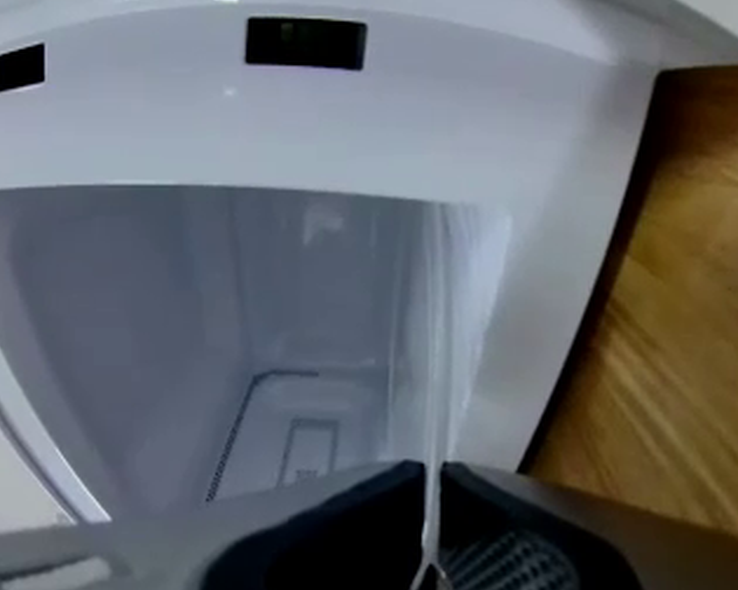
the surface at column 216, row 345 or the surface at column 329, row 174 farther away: the surface at column 216, row 345
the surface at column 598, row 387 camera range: 111 mm
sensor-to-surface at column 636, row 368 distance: 92 mm
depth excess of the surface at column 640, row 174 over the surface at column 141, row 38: 26 mm
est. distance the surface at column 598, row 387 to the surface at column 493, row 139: 99 mm
